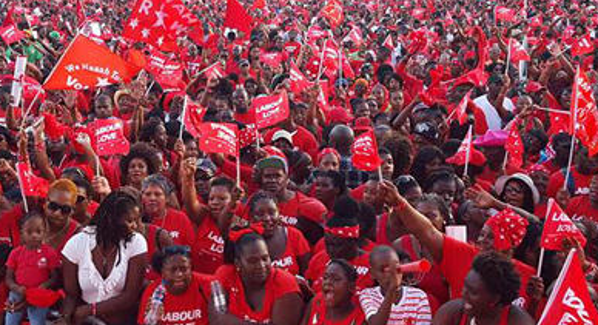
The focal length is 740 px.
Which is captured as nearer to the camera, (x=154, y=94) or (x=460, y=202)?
(x=460, y=202)

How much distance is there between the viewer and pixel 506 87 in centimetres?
929

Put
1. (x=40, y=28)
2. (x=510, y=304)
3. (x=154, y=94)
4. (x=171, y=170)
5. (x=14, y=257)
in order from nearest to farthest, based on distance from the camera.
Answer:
(x=510, y=304) → (x=14, y=257) → (x=171, y=170) → (x=154, y=94) → (x=40, y=28)

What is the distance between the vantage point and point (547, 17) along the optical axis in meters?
23.4

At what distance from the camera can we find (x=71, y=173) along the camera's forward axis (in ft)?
17.9

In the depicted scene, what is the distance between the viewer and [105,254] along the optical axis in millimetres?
4331

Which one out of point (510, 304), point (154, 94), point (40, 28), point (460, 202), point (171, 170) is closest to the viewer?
point (510, 304)

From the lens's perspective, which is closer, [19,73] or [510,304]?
[510,304]

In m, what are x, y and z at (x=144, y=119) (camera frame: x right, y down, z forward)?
(-1.81, -0.50, 8.56)

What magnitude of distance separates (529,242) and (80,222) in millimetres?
2889

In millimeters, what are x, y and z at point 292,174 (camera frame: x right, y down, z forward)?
(-67, 110, 6761)

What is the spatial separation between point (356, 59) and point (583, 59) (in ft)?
14.0

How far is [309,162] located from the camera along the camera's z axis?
679cm

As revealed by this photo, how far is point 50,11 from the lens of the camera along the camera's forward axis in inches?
1152

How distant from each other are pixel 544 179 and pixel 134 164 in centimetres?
336

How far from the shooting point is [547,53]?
15.4 meters

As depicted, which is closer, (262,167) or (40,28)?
(262,167)

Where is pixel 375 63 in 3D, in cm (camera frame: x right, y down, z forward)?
(138, -180, 1360)

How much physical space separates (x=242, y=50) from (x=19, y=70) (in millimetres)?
7620

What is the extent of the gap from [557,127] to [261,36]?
418 inches

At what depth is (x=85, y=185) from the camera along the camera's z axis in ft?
17.3

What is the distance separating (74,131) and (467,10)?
2311 centimetres

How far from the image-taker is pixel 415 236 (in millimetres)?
4495
